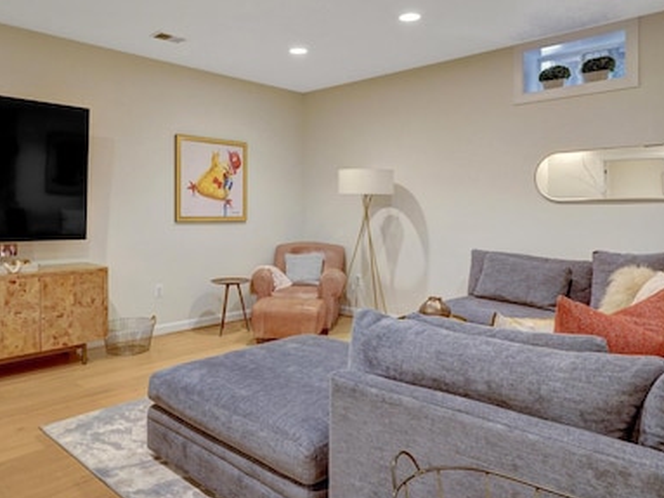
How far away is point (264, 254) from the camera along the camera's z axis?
5649 millimetres

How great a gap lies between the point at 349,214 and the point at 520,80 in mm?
2150

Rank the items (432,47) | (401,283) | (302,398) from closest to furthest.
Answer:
1. (302,398)
2. (432,47)
3. (401,283)

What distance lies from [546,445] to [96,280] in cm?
350

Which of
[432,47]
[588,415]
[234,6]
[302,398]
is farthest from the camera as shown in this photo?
[432,47]

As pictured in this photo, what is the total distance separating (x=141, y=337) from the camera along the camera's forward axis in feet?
14.3

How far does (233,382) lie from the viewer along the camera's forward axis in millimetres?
2168

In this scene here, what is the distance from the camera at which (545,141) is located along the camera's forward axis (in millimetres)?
4180

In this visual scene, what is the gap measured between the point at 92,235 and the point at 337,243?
251 centimetres

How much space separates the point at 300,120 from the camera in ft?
19.6

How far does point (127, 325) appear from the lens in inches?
173

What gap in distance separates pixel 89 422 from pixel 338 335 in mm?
2381

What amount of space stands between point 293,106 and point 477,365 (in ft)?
16.4

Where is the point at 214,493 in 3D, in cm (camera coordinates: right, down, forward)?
(-48, 99, 214)

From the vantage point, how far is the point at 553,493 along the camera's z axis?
1133mm

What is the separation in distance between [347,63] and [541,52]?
1.62 metres

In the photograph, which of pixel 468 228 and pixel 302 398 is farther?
pixel 468 228

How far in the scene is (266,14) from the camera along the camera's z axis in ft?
11.3

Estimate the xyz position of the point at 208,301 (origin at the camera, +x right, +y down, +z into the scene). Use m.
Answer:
(-1.23, 0.51, 5.13)

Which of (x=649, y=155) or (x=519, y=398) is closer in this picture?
(x=519, y=398)

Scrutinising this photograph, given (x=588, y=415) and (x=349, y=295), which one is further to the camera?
(x=349, y=295)

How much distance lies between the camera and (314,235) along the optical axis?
593 cm

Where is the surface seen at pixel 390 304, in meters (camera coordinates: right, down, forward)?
(0.59, 0.55, 5.27)
